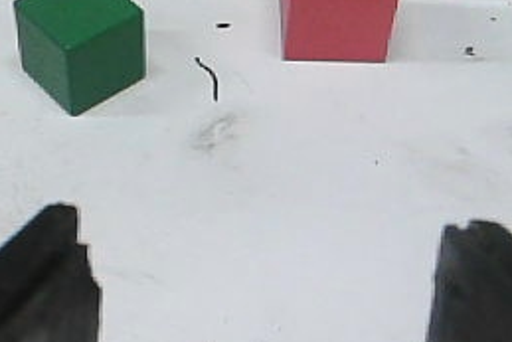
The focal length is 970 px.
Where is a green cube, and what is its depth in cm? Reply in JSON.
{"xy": [80, 28], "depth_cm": 48.2}
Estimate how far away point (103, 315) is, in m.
0.424
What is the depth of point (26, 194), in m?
0.466
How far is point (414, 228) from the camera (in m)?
0.472
